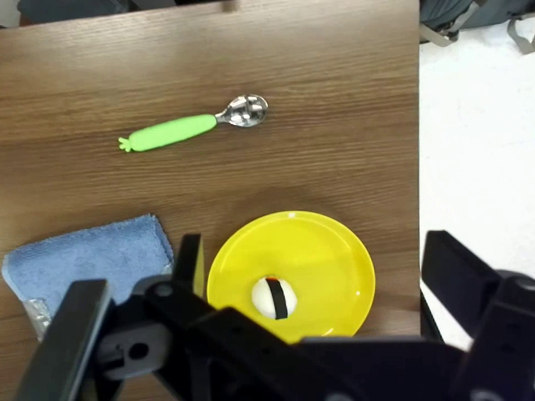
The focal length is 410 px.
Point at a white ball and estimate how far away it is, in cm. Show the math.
Position in the image: (273, 293)
Endpoints: (252, 297), (296, 297)
Apparent size = 296 - 252 = 44 px
Physical size ≈ 4.9 cm
Distance = focal length · physical size / apparent size = 410 · 4.9 / 44 = 45.7 cm
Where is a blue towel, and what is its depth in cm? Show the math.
Position in the image: (119, 252)
Endpoints: (10, 287), (171, 249)
Apparent size = √((171 - 10)² + (287 - 249)²) = 165 px
Physical size ≈ 17.2 cm
Distance = focal length · physical size / apparent size = 410 · 17.2 / 165 = 42.7 cm
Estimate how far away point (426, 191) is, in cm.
118.3
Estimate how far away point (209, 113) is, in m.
0.412
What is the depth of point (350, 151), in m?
0.428
